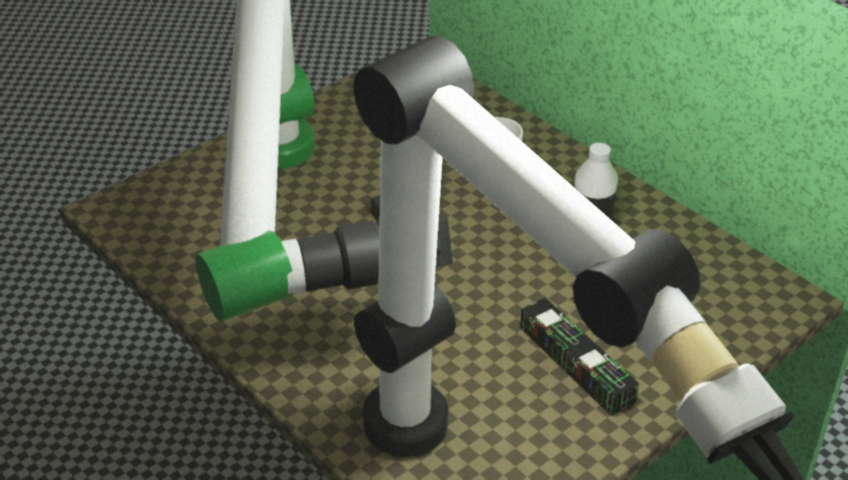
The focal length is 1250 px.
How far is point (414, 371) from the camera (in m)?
1.518
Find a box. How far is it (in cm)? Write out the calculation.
Location: (579, 356)
Edge pixels: (527, 306), (629, 404)
Apparent span = sqrt((629 - 527)**2 + (404 - 306)**2) = 141 px
Real span ~ 20.3 cm
Distance = focal length * real span / apparent span = 1250 * 20.3 / 141 = 180.0 cm
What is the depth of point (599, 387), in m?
1.639
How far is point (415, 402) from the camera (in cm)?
155.5
